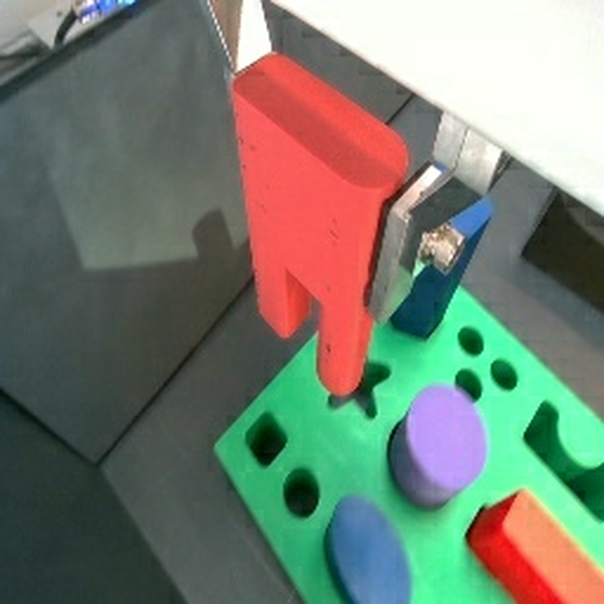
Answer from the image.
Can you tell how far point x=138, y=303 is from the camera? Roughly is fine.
329 mm

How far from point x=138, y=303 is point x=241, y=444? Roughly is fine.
138 mm

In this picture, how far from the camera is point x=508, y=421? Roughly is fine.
282 mm

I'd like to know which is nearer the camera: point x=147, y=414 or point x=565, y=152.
point x=565, y=152

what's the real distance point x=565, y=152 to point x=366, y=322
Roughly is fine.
95 mm

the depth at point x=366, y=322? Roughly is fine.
152 mm

